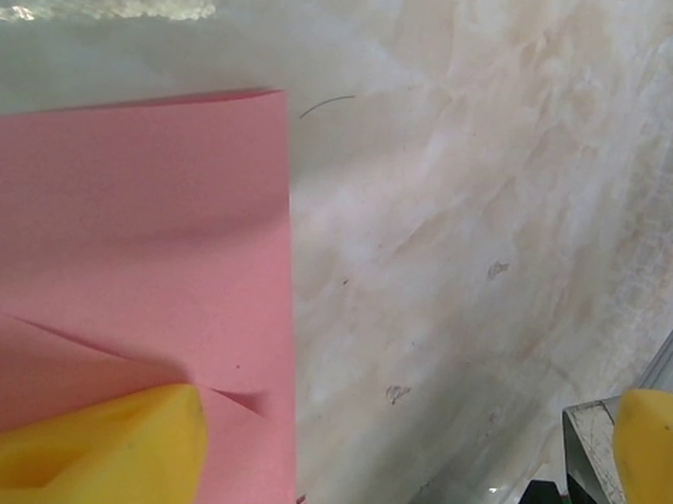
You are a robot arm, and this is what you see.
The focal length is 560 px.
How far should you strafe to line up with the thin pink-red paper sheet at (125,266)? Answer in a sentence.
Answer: The left/right displacement of the thin pink-red paper sheet at (125,266) relative to the tool tip is 4.1 cm left.
